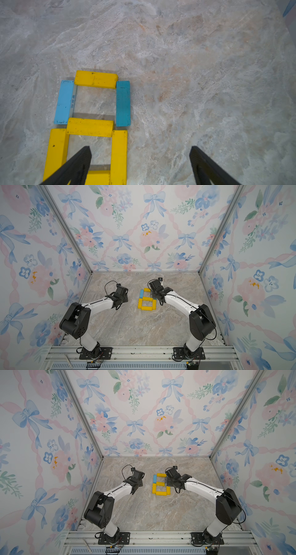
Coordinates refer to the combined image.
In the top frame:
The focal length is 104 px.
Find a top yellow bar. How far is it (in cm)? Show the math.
Position in the image: (95, 79)
Endpoints: (75, 77), (116, 81)
Size in the image = √((116 − 75)² + (81 − 77)²) = 41 px
Real size ≈ 9.1 cm
Depth = focal length × real size / size in the image = 104 × 9.1 / 41 = 23.1 cm
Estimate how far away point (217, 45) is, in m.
0.28
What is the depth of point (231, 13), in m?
0.30
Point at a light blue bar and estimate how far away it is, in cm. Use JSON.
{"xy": [64, 102], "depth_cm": 21.8}
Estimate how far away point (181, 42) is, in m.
0.27
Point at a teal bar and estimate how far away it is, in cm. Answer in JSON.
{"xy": [123, 103], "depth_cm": 22.1}
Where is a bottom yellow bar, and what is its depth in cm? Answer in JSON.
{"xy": [97, 177], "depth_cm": 19.2}
